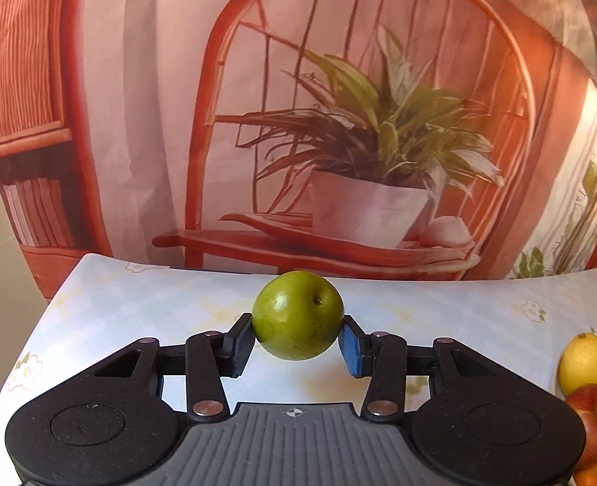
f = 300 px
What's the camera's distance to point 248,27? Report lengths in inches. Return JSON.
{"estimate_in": 8.4}
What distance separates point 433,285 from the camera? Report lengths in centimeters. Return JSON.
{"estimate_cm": 29.2}
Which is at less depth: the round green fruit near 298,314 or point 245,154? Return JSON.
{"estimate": "round green fruit near 298,314"}
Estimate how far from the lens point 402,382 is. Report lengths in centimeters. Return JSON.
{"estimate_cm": 6.9}
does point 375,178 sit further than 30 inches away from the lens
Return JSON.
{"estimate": false}
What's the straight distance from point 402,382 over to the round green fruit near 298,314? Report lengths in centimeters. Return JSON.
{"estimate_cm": 6.7}
